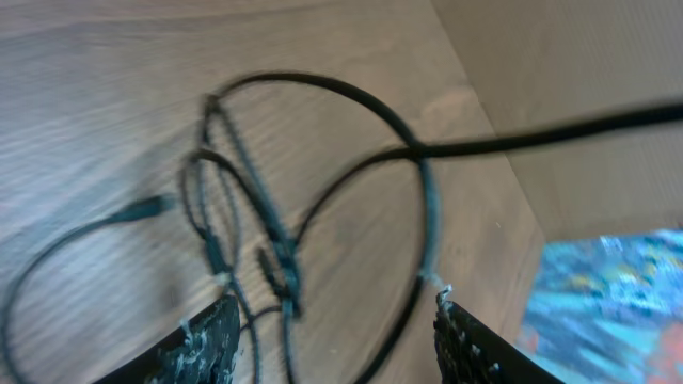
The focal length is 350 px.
The depth of pixel (175, 146) is 29.4 centimetres.
The depth of pixel (482, 67) is 72.0 centimetres.
The depth of pixel (553, 369) is 102.7 centimetres.
The depth of pixel (75, 24) is 26.5 centimetres.
The depth of pixel (572, 72) is 64.2 centimetres.
The depth of pixel (465, 184) is 61.5 centimetres.
The distance from the camera to pixel (120, 249) is 24.9 centimetres.
The real-world distance between pixel (75, 24) and pixel (553, 369) is approximately 131.1 centimetres.
